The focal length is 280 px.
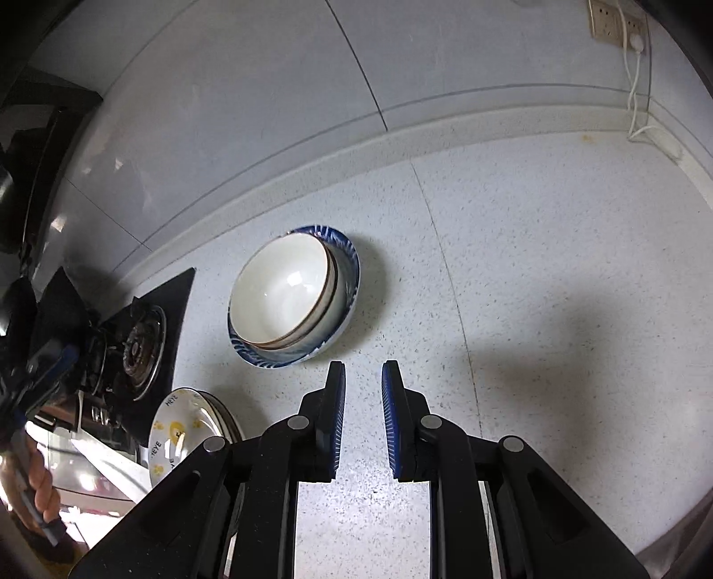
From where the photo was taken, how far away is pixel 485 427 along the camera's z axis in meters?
0.218

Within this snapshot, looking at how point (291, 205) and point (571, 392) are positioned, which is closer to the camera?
point (571, 392)

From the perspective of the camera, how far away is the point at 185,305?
47.7 centimetres

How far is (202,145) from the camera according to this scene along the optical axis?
37.2 cm

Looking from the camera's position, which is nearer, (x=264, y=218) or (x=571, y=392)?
(x=571, y=392)

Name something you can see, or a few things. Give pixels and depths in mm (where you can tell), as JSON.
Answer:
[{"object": "white bowl", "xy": [285, 290]}, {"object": "blue-patterned dish", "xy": [343, 263]}, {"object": "countertop", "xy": [535, 267], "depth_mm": 266}]

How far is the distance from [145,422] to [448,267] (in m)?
0.599

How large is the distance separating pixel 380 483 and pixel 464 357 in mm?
153

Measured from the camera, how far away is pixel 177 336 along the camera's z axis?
441 millimetres

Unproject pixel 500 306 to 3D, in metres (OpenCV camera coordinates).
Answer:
(0.155, 0.008, 0.265)

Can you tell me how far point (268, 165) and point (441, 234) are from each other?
0.321 m

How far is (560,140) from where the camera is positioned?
329 millimetres

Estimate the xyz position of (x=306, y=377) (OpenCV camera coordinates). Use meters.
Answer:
(-0.057, 0.093, 0.313)

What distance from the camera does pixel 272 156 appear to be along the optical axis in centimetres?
41.7

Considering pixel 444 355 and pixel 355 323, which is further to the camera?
pixel 355 323

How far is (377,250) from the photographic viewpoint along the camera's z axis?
14.20 inches

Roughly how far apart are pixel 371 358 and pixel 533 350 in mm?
174

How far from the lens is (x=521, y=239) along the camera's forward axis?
0.945 feet
